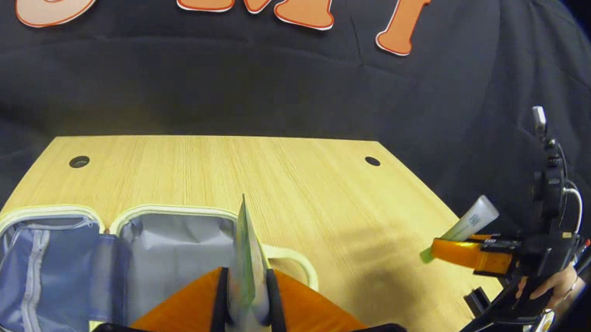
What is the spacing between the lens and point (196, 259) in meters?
0.36

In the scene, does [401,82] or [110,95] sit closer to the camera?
[110,95]

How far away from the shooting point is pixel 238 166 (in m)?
0.63

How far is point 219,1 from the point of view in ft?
1.35

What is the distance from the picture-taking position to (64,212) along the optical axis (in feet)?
0.88

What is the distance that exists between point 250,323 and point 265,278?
0.03 m

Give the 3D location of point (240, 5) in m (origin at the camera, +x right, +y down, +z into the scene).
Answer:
(-0.101, -0.409, 0.440)

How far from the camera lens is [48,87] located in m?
0.36

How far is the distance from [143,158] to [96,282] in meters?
0.43

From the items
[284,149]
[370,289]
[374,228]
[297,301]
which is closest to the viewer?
[297,301]

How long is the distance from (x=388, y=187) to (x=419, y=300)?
1.300 feet

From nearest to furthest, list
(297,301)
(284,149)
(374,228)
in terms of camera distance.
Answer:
(297,301)
(374,228)
(284,149)

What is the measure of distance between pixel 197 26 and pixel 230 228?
0.49 meters

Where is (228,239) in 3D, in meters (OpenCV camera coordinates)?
(-0.113, 0.148, 0.405)

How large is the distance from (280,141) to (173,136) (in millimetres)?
337

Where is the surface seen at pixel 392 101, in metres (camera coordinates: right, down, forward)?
(0.339, -0.245, 0.786)

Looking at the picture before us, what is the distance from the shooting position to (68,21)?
0.27 meters

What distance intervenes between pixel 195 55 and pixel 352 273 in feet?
2.05

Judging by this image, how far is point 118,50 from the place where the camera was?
1.328ft

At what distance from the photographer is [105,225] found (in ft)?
1.13

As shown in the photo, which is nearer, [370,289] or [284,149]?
[370,289]

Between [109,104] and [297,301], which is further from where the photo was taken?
[109,104]

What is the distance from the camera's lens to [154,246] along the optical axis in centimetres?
34.8
